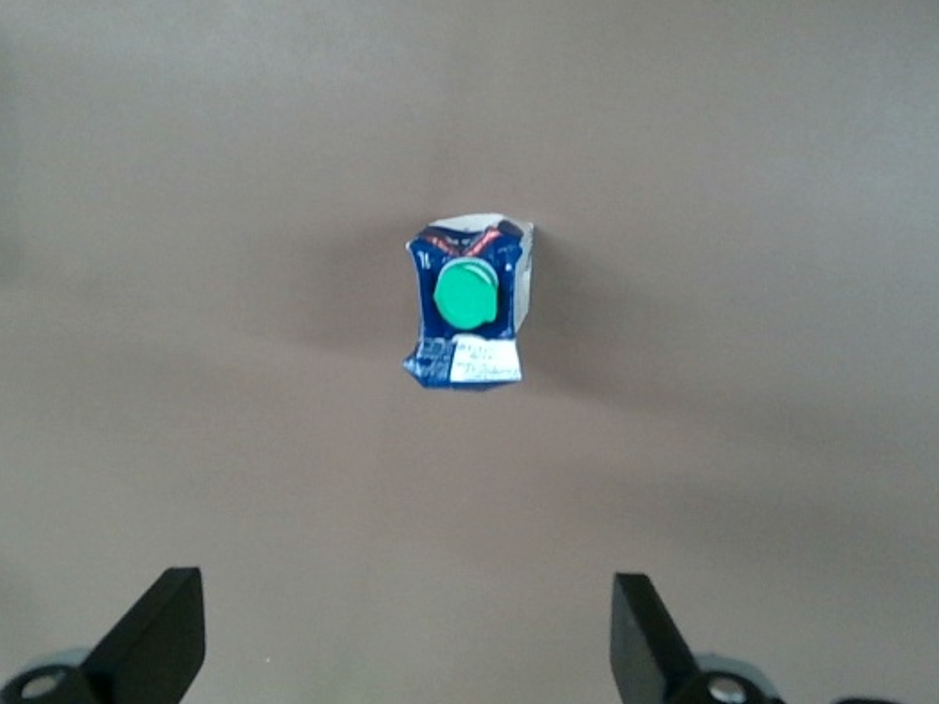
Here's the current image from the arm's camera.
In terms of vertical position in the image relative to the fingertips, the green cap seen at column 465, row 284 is further up.
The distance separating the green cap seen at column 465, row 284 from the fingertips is 7.8 inches.
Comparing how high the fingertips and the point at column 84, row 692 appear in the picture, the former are higher.
